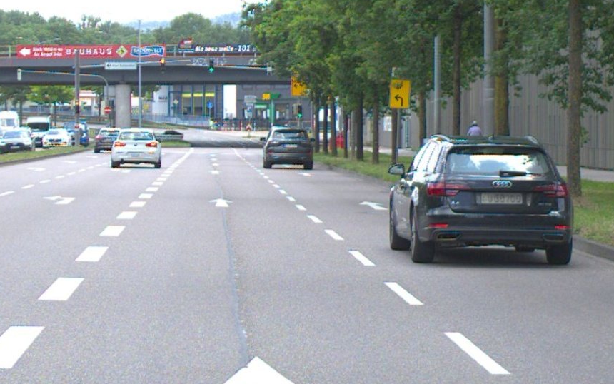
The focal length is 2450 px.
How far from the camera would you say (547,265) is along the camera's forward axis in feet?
90.7

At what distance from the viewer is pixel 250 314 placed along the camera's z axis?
19.6 m

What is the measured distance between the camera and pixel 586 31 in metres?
45.4

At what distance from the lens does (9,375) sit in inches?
566
